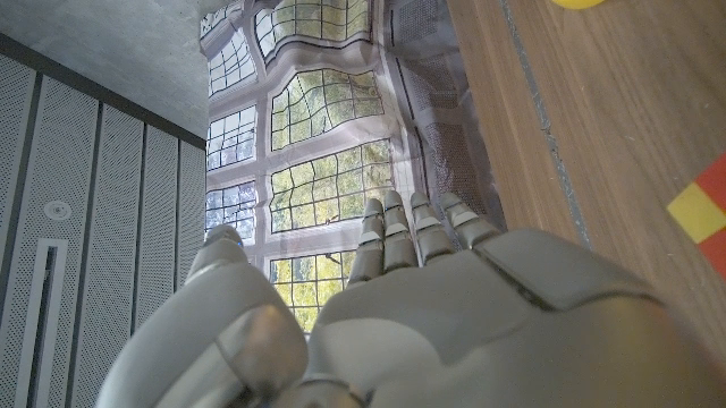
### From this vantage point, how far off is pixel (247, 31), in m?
0.810 m

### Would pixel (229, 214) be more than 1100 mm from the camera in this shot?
No

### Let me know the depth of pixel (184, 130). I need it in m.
1.624 m

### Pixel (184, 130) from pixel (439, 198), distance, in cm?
174.4 cm

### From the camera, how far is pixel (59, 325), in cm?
94.2 cm

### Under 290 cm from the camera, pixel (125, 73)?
Yes

